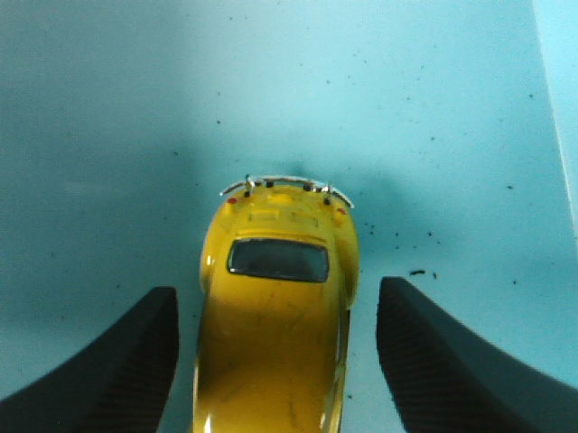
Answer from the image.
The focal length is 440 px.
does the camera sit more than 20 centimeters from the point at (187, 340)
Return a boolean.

false

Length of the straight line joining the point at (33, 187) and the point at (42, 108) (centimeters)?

2.8 centimeters

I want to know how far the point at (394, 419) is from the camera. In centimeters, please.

14.6 centimeters

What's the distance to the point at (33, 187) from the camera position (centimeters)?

15.4 centimeters

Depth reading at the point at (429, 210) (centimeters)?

14.9 centimeters

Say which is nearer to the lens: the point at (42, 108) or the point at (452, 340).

the point at (452, 340)

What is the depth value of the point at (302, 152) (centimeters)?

15.2 centimeters

